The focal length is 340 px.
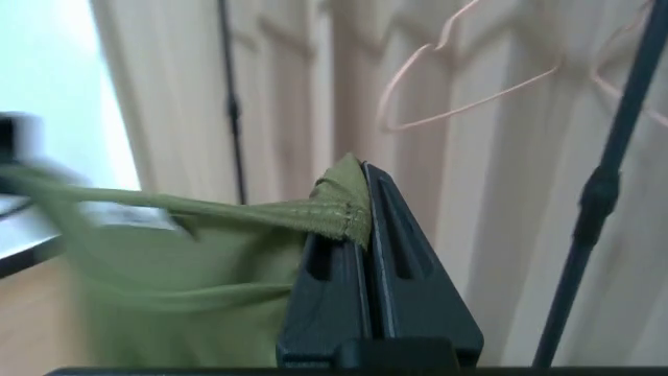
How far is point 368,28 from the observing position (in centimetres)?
64.2

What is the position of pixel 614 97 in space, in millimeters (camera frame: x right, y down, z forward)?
(415, -133, 494)

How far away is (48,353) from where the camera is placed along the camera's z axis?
1.132 meters

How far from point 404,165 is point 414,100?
0.138 metres

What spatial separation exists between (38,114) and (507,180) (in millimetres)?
1788

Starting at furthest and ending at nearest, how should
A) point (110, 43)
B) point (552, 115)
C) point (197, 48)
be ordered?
point (110, 43) > point (197, 48) > point (552, 115)

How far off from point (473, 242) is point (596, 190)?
376mm

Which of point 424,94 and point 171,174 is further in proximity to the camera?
point 171,174

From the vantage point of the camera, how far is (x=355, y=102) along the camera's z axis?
71.0cm

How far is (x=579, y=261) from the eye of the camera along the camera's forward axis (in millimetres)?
412

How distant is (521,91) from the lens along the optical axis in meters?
0.559

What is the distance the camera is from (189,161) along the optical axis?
1113 mm

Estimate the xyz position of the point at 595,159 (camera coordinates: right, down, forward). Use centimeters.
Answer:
(42.1, -4.6, 53.7)

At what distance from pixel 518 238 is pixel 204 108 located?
0.859 metres

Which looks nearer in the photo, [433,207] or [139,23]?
[433,207]

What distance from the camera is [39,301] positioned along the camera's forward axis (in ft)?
4.443

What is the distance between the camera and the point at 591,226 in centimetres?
38.5

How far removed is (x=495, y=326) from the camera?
0.775 metres

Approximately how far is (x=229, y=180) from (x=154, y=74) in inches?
16.92

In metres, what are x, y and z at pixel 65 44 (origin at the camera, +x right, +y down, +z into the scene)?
(-1.108, -0.594, 1.387)

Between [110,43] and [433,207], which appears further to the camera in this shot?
[110,43]

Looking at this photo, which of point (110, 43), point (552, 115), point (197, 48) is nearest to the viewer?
point (552, 115)

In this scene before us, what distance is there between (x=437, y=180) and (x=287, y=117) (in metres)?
0.362
